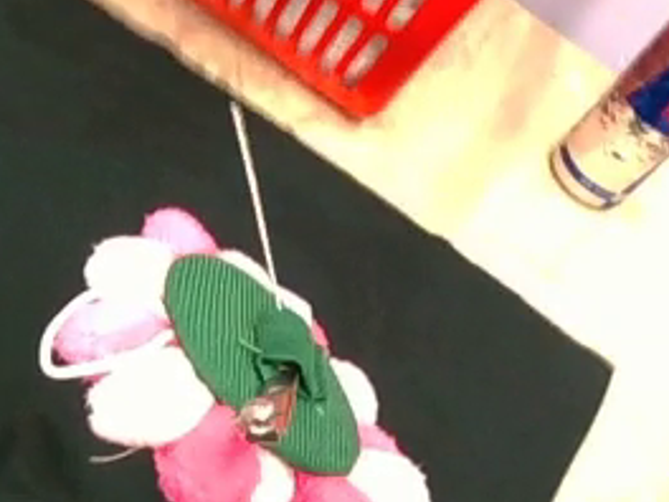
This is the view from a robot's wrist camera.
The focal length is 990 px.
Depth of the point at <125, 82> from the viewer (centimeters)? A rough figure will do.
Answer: 48 cm.
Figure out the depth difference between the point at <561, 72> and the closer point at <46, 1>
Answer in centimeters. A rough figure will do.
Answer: 19 cm.
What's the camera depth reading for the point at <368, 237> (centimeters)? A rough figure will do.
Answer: 49 cm.
